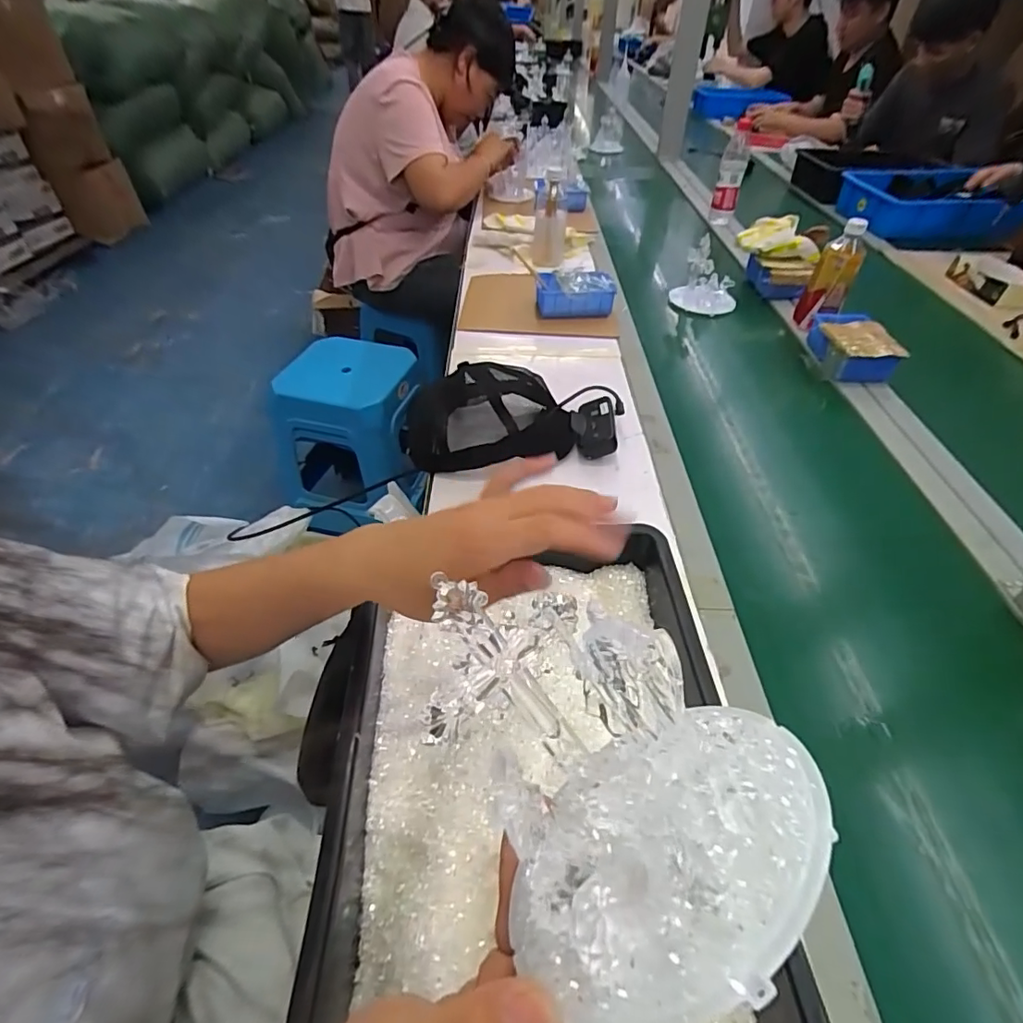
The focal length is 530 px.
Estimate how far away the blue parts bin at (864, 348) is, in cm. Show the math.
Opposite edges: (809, 352), (909, 353)
True size ≈ 17.0 cm
Apparent size = √((909 − 809)² + (353 − 352)²) = 100 px
Distance from the camera = focal length × true size ÷ apparent size = 530 × 17.0 ÷ 100 = 90.1 cm
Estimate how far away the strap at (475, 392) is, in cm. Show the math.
Opposite edges: (406, 436), (570, 415)
True size ≈ 22.6 cm
Apparent size = √((570 − 406)² + (436 − 415)²) = 165 px
Distance from the camera = focal length × true size ÷ apparent size = 530 × 22.6 ÷ 165 = 72.6 cm
